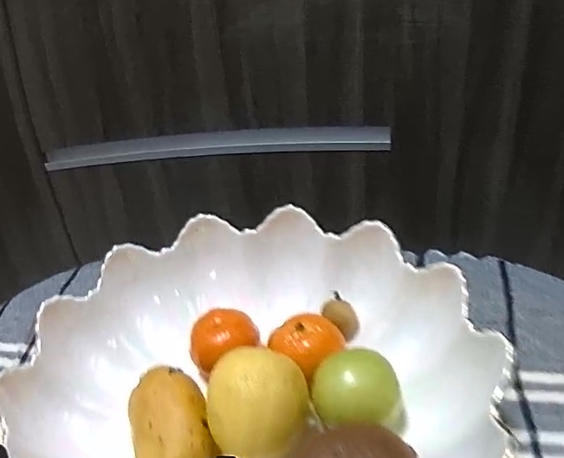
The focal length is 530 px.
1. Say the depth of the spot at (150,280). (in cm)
~35.6 cm.
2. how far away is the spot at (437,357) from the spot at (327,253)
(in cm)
~10.4 cm.
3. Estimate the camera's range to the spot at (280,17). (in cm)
~68.4 cm.
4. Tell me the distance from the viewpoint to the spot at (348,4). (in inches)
~25.9 in.
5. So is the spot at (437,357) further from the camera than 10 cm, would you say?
Yes.
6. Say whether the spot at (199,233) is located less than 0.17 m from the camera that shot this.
No.
